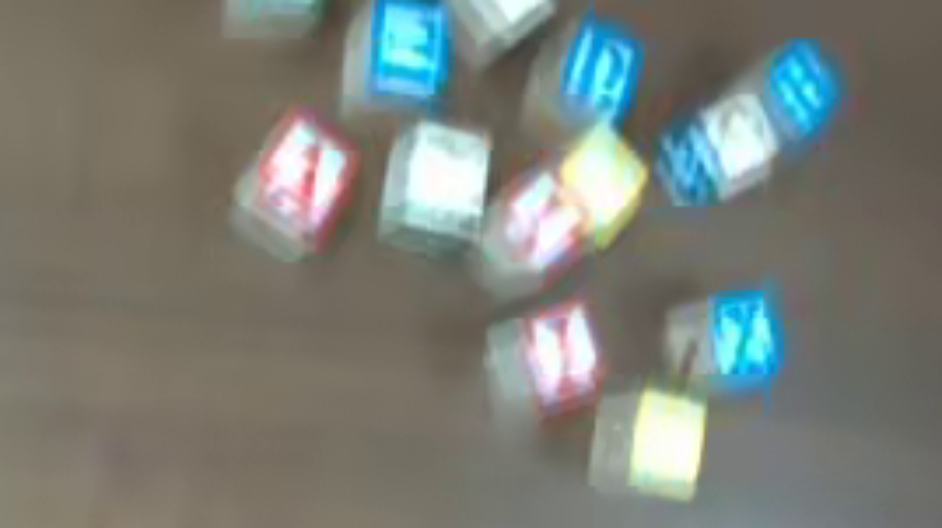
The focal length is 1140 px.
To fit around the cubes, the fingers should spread 1.4 in.
